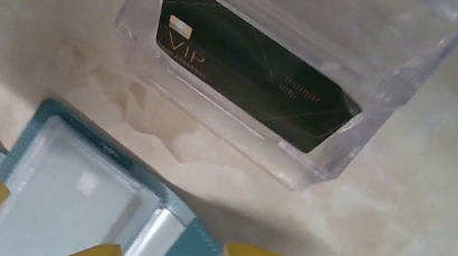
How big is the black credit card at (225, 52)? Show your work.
True size ≈ 8.2 cm
Edges: (162, 8), (335, 129)
Size in pixels = √((335 - 162)² + (129 - 8)²) = 211 px
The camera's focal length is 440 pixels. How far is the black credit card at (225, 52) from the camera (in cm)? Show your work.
Depth = focal length · true size / size in pixels = 440 · 8.2 / 211 = 17.1 cm
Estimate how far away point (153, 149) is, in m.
0.221
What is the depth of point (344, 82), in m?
0.151
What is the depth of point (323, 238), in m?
0.203
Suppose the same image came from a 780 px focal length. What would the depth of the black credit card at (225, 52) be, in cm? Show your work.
Depth = focal length · true size / size in pixels = 780 · 8.2 / 211 = 30.3 cm
